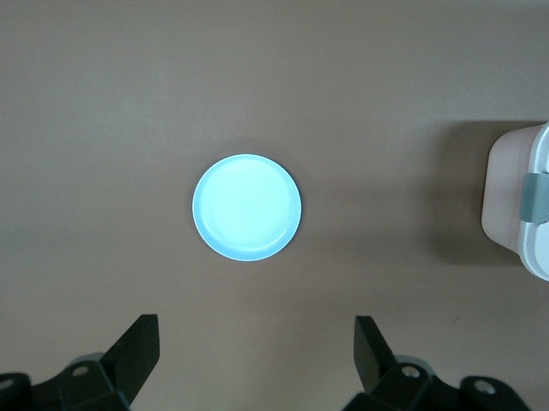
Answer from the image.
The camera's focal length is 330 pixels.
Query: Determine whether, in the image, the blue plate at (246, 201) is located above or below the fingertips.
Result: In the image, the blue plate at (246, 201) is above the fingertips.
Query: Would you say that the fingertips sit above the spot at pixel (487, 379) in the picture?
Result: Yes.
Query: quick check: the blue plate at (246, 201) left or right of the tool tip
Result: Looks like left.
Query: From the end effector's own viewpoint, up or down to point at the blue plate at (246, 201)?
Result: Up.
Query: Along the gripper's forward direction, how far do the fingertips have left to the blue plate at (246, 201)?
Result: 16.7 in ahead.
